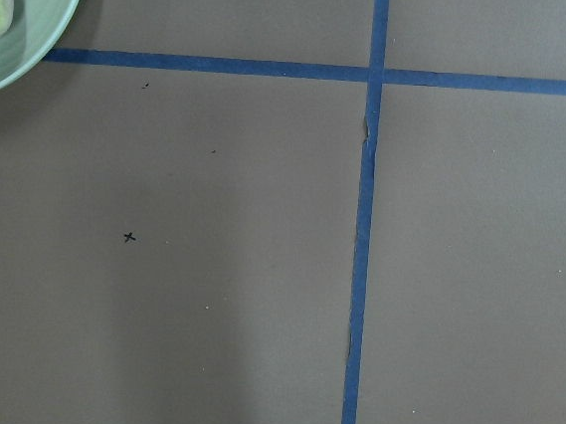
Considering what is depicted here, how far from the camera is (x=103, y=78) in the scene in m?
0.32

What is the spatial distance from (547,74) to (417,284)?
174 mm

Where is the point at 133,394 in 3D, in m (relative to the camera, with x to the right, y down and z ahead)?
(-0.109, 0.133, 0.338)

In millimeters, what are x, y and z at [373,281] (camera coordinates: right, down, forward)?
(65, 50, 331)

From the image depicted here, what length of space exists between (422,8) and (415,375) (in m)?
0.26

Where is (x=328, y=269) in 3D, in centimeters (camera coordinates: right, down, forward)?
(3.3, 4.1, 33.0)

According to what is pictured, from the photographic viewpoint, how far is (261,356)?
33.6 cm

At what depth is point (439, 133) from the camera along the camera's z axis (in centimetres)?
32.2

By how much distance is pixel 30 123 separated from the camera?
0.32 m

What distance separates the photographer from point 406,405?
0.34 m

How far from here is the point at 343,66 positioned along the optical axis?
0.32 meters

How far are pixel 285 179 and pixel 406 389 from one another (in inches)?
6.96

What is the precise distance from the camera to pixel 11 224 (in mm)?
328

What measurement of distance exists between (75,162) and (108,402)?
0.575ft

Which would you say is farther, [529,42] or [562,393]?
[562,393]

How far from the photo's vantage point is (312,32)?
1.039 feet

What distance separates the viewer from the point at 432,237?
1.077 feet

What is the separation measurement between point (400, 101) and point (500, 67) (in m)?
0.07

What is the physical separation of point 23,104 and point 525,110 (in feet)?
1.16
